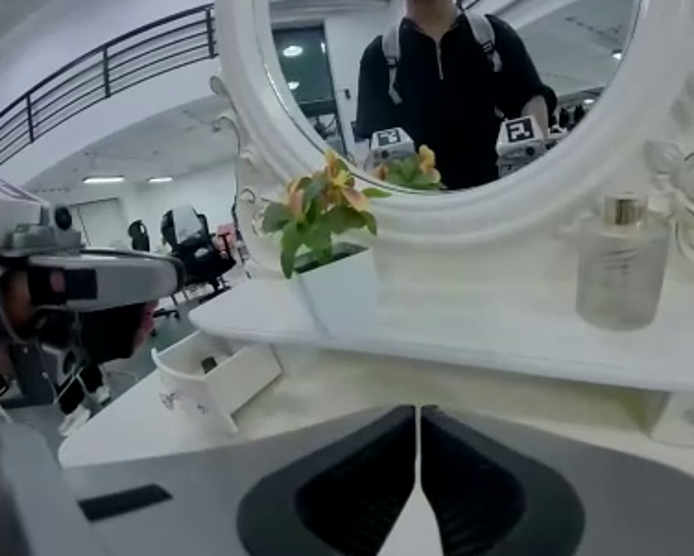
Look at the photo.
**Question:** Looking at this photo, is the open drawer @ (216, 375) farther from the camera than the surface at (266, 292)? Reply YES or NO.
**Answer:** NO.

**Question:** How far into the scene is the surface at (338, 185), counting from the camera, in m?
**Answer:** 0.224

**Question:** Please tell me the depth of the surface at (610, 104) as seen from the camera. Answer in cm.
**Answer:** 13.8

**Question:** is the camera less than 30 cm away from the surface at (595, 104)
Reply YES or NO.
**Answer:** YES.

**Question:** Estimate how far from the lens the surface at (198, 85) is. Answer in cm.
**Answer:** 291.1

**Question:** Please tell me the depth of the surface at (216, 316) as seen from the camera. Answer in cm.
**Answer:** 38.4

